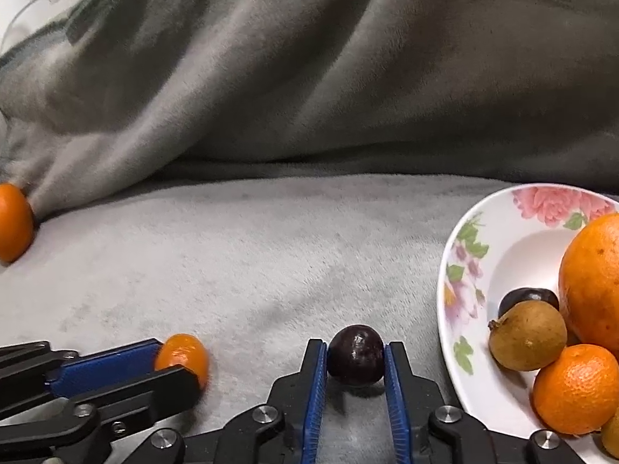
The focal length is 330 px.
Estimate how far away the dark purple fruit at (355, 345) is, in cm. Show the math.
Real span: about 2.3 cm
Edge pixels: (355, 324), (355, 386)
Span in pixels = 386 - 324 = 62 px
Distance = focal length * real span / span in pixels = 330 * 2.3 / 62 = 12.2 cm
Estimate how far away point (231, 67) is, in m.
0.148
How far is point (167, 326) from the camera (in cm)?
14.4
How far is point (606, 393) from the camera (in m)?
0.084
